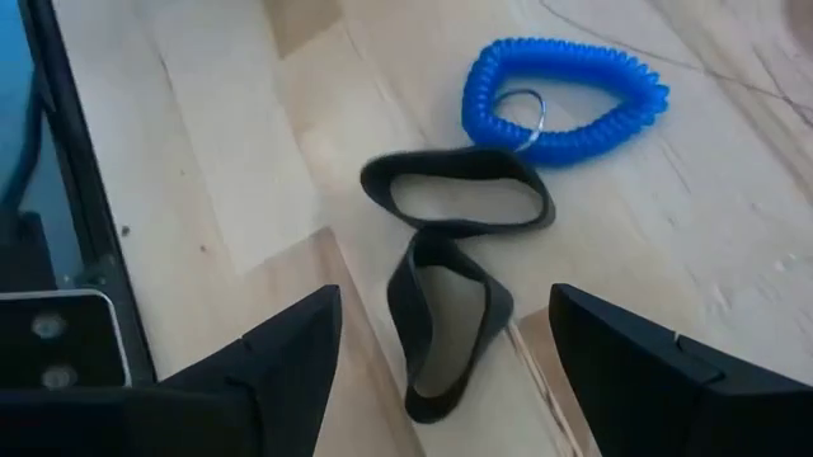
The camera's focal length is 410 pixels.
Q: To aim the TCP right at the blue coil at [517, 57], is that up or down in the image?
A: Up from the camera's view.
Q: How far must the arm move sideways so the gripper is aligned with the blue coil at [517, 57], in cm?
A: About 2.1cm right.
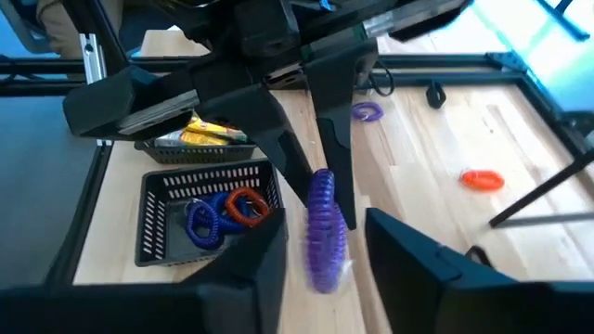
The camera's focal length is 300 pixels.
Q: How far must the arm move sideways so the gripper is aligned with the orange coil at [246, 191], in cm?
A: About 8.3cm left.
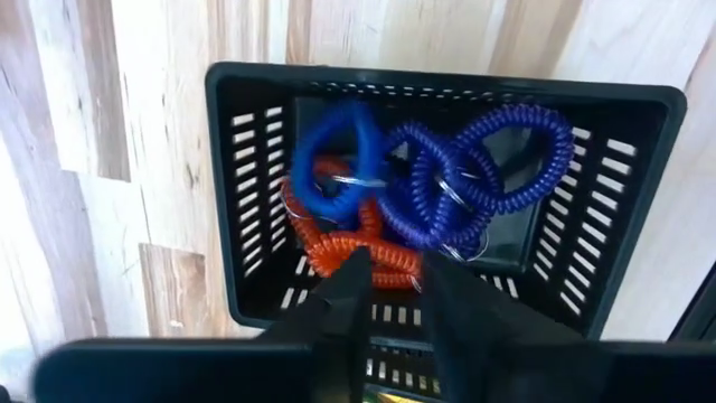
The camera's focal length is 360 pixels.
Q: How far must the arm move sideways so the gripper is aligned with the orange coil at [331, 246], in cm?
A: About 2.3cm left.
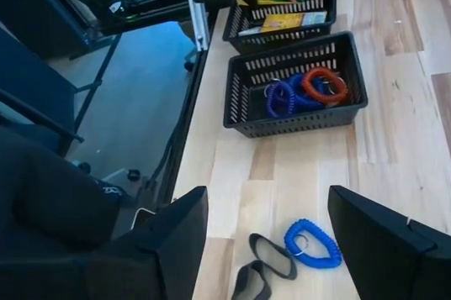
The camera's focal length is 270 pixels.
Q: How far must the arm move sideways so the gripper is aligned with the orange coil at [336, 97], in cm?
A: About 9.8cm right.
